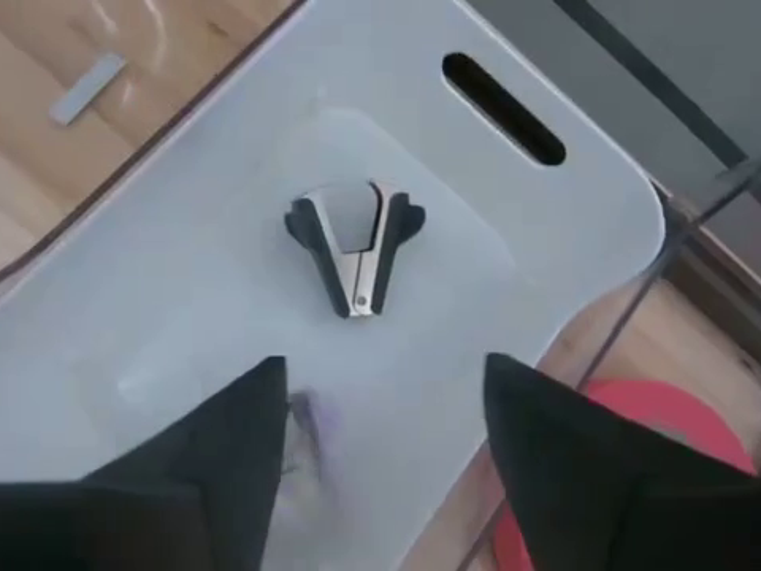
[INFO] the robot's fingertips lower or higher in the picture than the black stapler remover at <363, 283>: lower
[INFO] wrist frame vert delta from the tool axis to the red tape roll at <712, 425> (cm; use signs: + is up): -7.7
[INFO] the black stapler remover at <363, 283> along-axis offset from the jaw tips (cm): 10.3
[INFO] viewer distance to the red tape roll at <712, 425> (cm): 22.1
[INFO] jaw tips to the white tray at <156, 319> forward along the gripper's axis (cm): 9.3
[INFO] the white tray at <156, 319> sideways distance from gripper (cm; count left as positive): +8.4
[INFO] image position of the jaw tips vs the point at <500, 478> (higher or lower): higher
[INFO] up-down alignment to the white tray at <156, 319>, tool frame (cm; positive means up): -2.8
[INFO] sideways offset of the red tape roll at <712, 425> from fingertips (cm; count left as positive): -15.1
